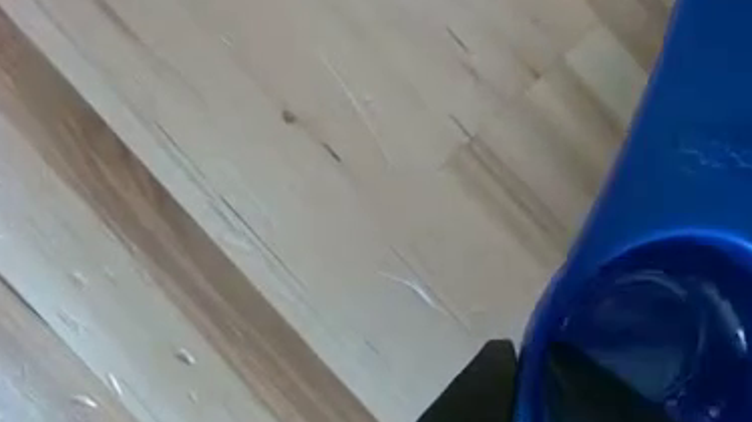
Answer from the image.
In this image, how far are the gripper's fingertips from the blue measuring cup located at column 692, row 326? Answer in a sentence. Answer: The distance separating the blue measuring cup located at column 692, row 326 from the fingertips is 2.8 centimeters.
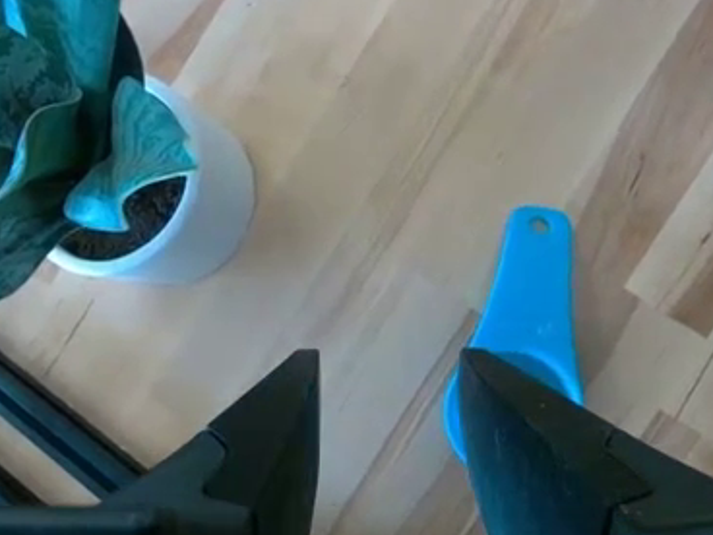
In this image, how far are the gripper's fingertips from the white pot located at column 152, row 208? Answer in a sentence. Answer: The distance separating the white pot located at column 152, row 208 from the fingertips is 21.0 centimeters.
